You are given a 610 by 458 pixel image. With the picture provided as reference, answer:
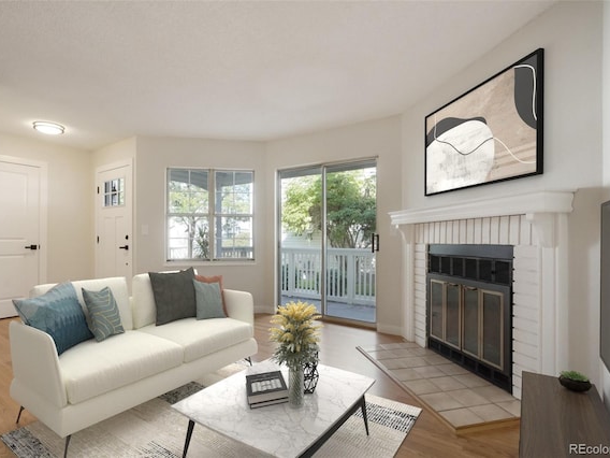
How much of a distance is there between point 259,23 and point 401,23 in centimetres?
93

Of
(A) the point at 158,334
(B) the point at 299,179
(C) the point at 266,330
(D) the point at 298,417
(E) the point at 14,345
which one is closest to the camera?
(D) the point at 298,417

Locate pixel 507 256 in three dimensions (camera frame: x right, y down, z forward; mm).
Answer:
(1472, 200, 2463)

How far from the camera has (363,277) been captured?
455 cm

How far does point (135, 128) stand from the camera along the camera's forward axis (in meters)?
4.26

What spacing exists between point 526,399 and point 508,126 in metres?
1.78

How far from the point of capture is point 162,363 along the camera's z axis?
2098mm

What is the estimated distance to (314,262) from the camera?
4783 millimetres

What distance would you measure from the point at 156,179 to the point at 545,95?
14.3 ft

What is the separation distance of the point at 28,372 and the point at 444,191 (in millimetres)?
3292

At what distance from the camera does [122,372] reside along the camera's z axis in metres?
1.88

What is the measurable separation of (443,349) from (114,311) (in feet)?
9.22

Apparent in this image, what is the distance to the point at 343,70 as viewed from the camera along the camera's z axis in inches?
110

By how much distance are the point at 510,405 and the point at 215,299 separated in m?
2.29

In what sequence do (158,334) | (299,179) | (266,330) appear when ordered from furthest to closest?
(299,179)
(266,330)
(158,334)

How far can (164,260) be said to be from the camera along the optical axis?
460 centimetres

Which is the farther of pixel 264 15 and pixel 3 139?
pixel 3 139

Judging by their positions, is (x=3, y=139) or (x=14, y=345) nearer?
(x=14, y=345)

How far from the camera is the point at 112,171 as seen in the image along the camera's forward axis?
4.91 m

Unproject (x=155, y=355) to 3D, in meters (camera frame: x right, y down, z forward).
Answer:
(-0.95, 0.80, 2.06)

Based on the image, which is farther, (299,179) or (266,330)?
(299,179)

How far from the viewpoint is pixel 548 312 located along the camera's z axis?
2109mm

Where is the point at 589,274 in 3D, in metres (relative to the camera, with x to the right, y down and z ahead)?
(1.64, 0.26, 1.97)
